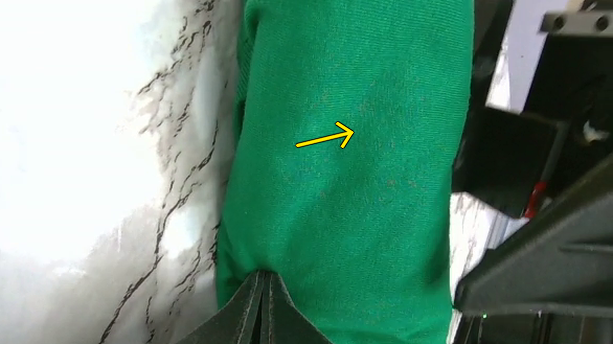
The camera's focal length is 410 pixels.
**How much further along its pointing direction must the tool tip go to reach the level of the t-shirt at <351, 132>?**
2.1cm.

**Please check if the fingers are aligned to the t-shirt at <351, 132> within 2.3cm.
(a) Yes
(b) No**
b

